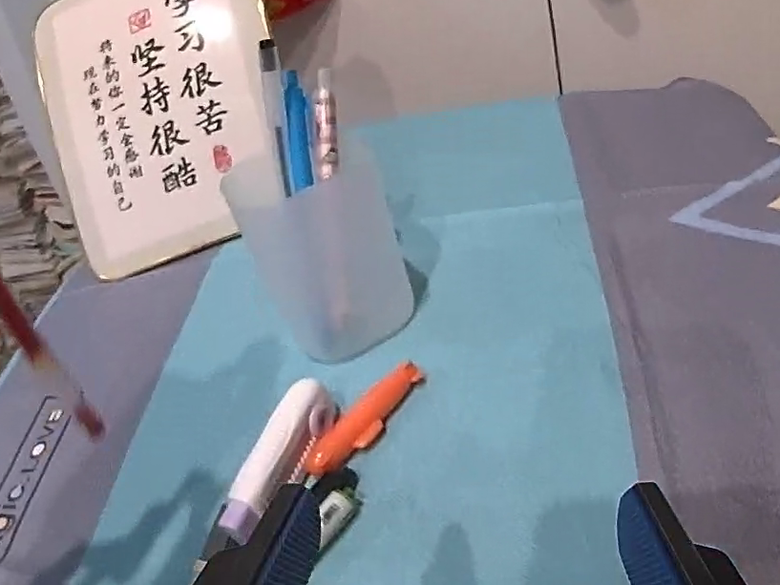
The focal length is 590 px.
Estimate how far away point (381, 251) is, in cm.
27.1
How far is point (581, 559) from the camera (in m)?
0.195
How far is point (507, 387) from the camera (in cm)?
26.0
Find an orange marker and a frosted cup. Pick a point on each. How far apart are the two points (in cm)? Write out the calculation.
Orange marker: pixel (357, 430), depth: about 24.6 cm
Frosted cup: pixel (325, 250), depth: about 24.9 cm
Difference across the image: about 7.9 cm
Depth difference = 24.9 - 24.6 = 0.3 cm
Distance = sqrt(difference across the image^2 + depth difference^2) = sqrt(7.9^2 + 0.3^2) = 7.9 cm
